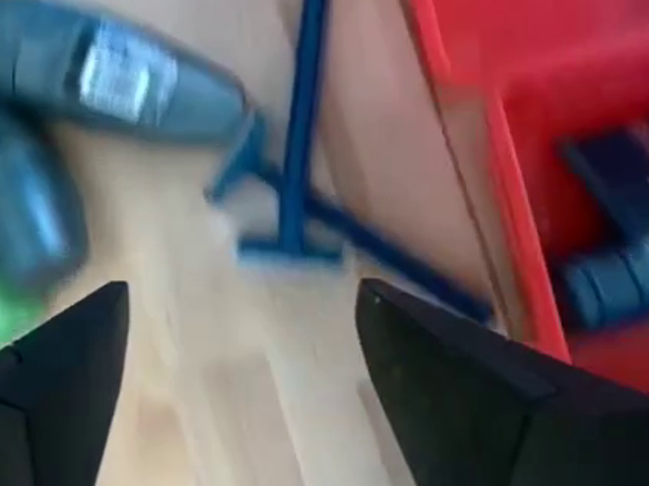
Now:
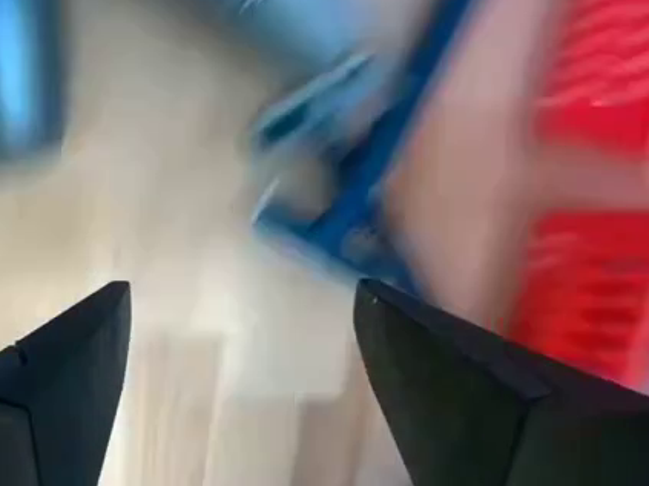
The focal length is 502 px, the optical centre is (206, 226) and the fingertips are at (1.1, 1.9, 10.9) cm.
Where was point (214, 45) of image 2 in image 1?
[165, 153]
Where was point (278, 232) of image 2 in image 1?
[251, 254]
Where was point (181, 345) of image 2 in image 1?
[236, 365]
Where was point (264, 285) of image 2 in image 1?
[273, 299]
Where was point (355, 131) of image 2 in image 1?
[278, 157]
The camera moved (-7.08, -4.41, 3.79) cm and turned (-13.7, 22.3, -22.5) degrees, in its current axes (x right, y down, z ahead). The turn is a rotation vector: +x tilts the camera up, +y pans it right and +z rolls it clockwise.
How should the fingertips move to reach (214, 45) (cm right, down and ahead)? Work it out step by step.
Match in image 1: (165, 153)
Lens distortion: small
Corrected for the turn = (165, 153) rotated by (13.7, -22.3, 22.5) degrees = (10, -45)
Shift in x = 10 − 214 = -204 px
Pixels from centre = 10 − 206 = -196 px
Depth = (focal length × move right − pixels from centre × move ahead) ÷ shift = (502 × (-7.08) − (-196) × 3.79) ÷ (-204) = (-3554.16 − (-742.84)) ÷ (-204) = -2811.32 ÷ (-204) = 13.8 cm
Right of the camera = (x − centre x) × depth ÷ focal length = (214 − 206) × 13.8 ÷ 502 = 0.2 cm
Down from the camera = (y − centre y) × depth ÷ focal length = (45 − 226) × 13.8 ÷ 502 = -5.0 cm
Offset = (right, down, depth) − fingertips = (0.2, -5.0, 13.8) − (1.1, 1.9, 10.9) = (-0.9, -6.9, 2.9) cm
Would closing now pinch that exact spot? no
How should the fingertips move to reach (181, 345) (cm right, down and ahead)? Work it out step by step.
Match in image 1: (236, 365)
Lens distortion: small
Corrected for the turn = (236, 365) rotated by (13.7, -22.3, 22.5) degrees = (6, 210)
Shift in x = 6 − 181 = -175 px
Pixels from centre = 6 − 206 = -200 px
Depth = (focal length × move right − pixels from centre × move ahead) ÷ shift = (502 × (-7.08) − (-200) × 3.79) ÷ (-175) = (-3554.16 − (-758)) ÷ (-175) = -2796.16 ÷ (-175) = 16.0 cm
Right of the camera = (x − centre x) × depth ÷ focal length = (181 − 206) × 16.0 ÷ 502 = -0.8 cm
Down from the camera = (y − centre y) × depth ÷ focal length = (345 − 226) × 16.0 ÷ 502 = 3.8 cm
Offset = (right, down, depth) − fingertips = (-0.8, 3.8, 16.0) − (1.1, 1.9, 10.9) = (-1.9, 1.9, 5.1) cm
Would closing now pinch that exact spot? no
